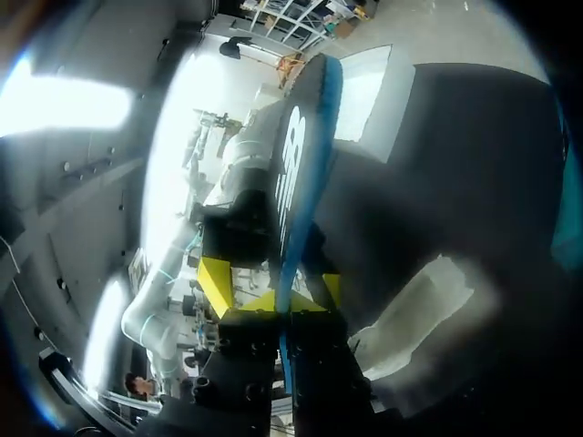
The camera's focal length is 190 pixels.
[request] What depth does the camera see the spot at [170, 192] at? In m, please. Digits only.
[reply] 3.910
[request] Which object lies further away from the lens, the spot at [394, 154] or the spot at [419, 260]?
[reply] spot at [394, 154]
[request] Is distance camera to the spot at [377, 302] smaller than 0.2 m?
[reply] nope
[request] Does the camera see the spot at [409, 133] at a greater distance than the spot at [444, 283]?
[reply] yep
